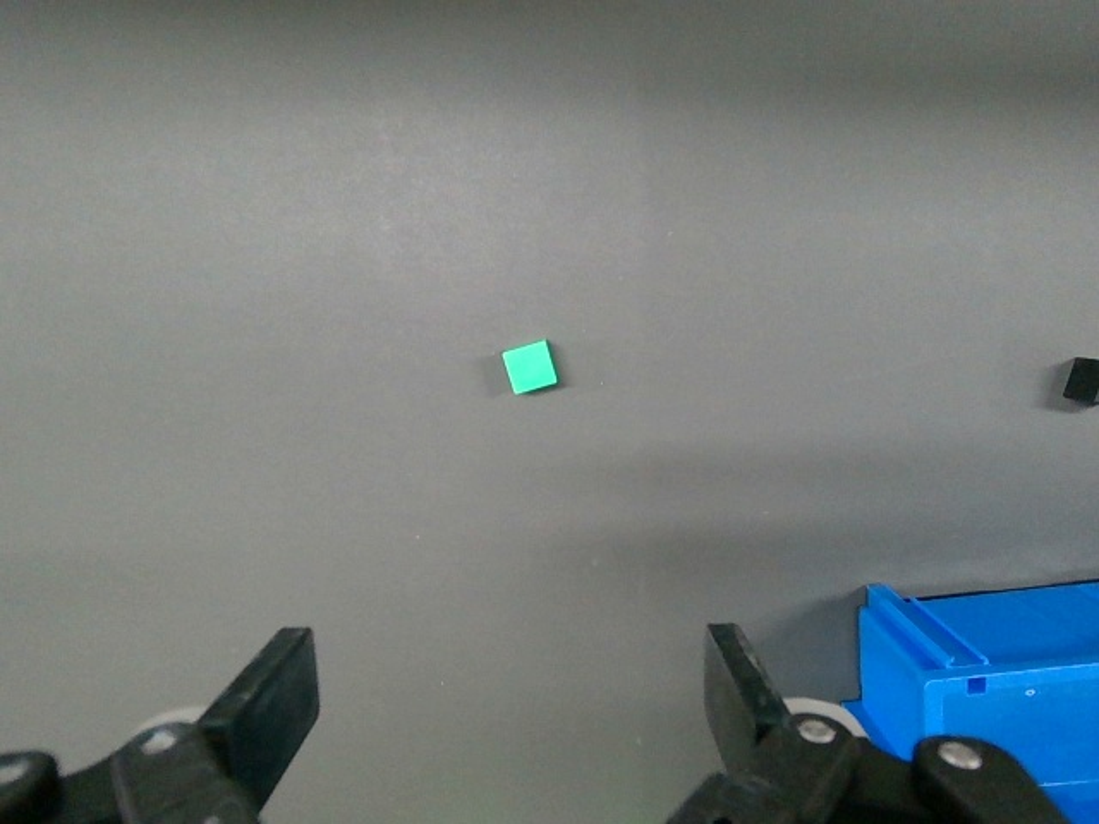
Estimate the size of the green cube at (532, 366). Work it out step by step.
Real size ~ 3.7 cm
Edges: (509, 373), (552, 361)
Apparent size = sqrt((552 - 509)**2 + (373 - 361)**2) = 45 px
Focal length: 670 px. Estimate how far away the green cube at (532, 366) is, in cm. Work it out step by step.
Distance from the camera = focal length * real size / apparent size = 670 * 3.7 / 45 = 55.1 cm
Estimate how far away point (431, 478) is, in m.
0.582
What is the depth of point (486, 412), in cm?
57.2
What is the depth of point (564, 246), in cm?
54.8
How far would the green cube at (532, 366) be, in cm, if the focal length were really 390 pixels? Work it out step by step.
Distance from the camera = focal length * real size / apparent size = 390 * 3.7 / 45 = 32.1 cm
